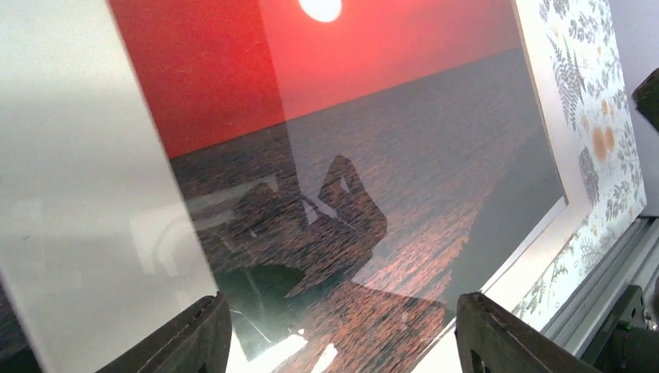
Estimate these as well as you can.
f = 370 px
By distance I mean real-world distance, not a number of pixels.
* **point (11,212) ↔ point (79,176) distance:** 1.8 centimeters
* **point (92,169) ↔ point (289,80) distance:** 8.3 centimeters
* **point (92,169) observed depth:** 11.3 centimeters
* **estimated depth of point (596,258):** 36.7 centimeters
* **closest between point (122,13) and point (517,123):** point (122,13)
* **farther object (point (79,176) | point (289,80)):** point (289,80)
